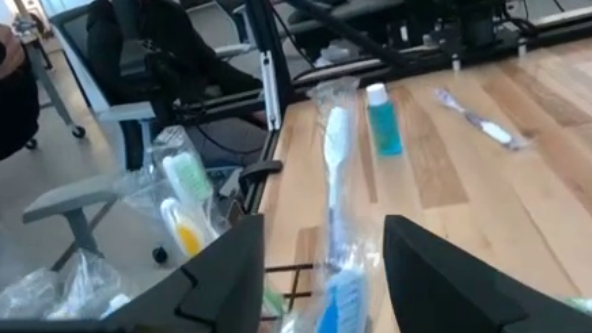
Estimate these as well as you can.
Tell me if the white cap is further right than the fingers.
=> yes
